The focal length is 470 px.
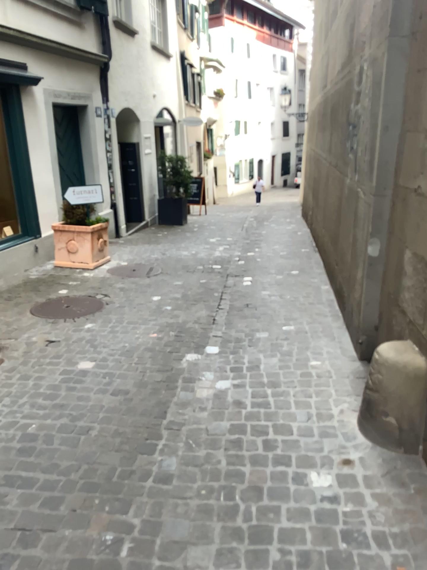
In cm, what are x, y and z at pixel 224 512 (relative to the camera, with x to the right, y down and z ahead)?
(5, 97, 194)

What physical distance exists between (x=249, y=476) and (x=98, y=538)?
2.31 ft

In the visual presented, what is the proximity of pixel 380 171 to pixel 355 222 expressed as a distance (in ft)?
1.86

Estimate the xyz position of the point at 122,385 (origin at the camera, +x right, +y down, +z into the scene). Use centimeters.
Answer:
(-58, 68, 299)

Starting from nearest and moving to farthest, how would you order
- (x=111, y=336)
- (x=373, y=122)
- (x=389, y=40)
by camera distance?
(x=389, y=40) → (x=373, y=122) → (x=111, y=336)

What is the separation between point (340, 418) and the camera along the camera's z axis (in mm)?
2555

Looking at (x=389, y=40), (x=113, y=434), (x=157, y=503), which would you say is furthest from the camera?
(x=389, y=40)

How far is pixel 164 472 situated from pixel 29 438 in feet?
2.55

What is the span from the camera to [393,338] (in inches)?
111

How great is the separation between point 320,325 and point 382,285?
0.99m

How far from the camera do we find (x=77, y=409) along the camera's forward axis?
270 centimetres

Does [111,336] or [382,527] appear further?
[111,336]

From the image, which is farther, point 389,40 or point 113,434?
point 389,40

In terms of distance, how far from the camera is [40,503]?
198cm

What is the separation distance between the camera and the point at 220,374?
10.3 feet

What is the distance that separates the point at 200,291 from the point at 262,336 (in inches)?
52.4

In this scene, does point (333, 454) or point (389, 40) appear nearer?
point (333, 454)

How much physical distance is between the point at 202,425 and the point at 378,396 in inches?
37.0

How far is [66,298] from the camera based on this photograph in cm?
473

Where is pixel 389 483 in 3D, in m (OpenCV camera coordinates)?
(0.79, 0.91, 2.07)

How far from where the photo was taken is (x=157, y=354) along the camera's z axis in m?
3.47

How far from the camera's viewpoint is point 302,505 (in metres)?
1.95

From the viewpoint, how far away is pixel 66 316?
167 inches
